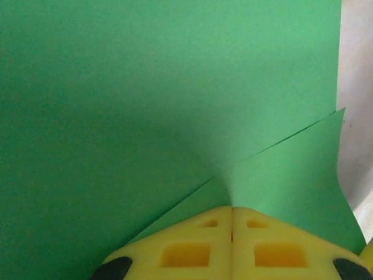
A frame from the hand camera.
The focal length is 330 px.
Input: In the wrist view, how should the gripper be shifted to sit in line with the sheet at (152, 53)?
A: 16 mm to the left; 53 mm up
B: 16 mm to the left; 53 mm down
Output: A
